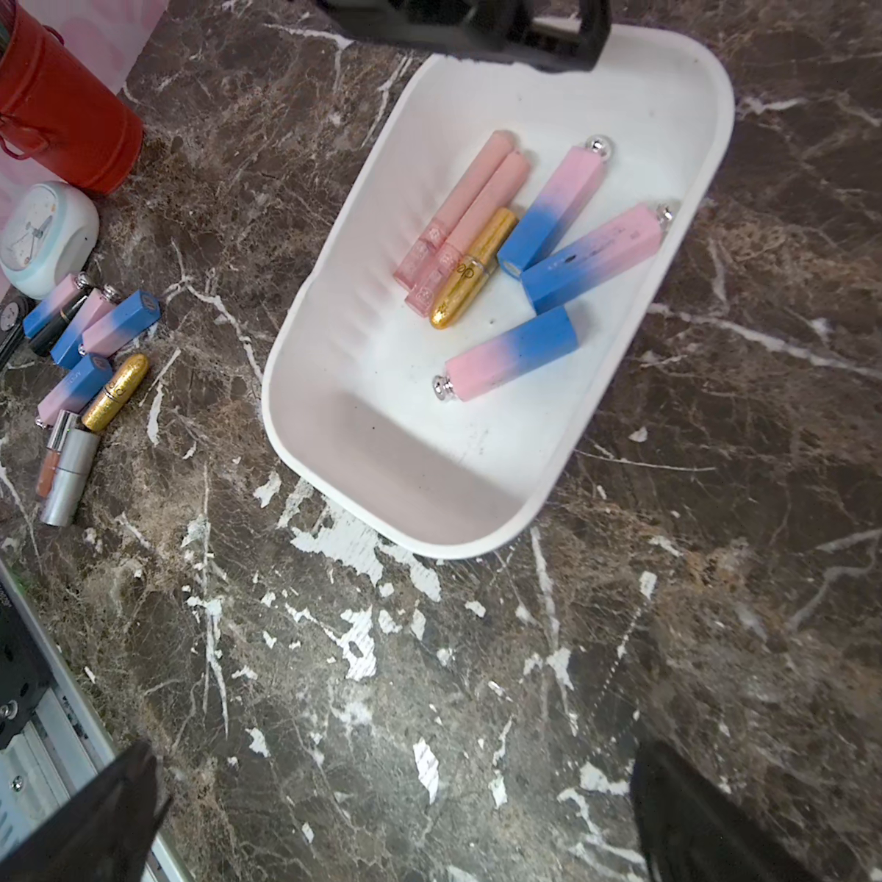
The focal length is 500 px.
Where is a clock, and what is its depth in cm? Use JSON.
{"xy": [48, 236], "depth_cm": 44.6}
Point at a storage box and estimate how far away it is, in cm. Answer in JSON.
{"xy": [381, 442], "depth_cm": 30.9}
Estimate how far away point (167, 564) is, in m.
0.363
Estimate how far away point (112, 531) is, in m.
0.393
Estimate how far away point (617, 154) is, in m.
0.279
